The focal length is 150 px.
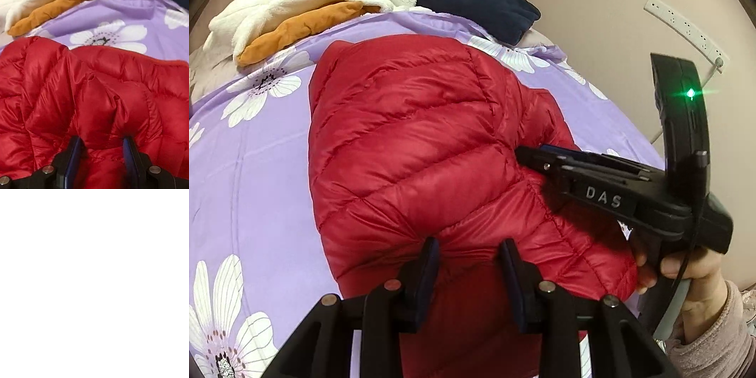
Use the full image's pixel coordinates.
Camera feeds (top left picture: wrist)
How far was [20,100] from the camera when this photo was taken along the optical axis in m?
0.125

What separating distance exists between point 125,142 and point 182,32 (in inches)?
11.16

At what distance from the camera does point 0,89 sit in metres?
0.131

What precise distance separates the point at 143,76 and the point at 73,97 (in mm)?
71

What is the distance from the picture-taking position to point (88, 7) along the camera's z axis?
1.274ft

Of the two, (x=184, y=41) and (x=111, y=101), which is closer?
(x=111, y=101)

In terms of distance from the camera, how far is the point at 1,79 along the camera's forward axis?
0.438ft

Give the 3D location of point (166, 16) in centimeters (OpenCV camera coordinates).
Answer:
(18.2, -20.5, 32.7)

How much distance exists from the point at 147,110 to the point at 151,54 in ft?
0.538

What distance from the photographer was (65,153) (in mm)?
91

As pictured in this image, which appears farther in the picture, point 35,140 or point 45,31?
point 45,31

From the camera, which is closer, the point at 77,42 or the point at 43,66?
the point at 43,66

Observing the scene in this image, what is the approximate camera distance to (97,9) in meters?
0.381

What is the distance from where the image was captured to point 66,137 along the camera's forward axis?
0.124 meters

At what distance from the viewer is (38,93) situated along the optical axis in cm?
12.2

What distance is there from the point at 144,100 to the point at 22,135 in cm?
10.7

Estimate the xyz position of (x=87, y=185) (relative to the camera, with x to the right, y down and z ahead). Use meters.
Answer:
(-0.006, 0.063, 0.092)

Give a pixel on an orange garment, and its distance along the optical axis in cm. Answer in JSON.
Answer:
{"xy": [40, 15], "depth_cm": 42.6}
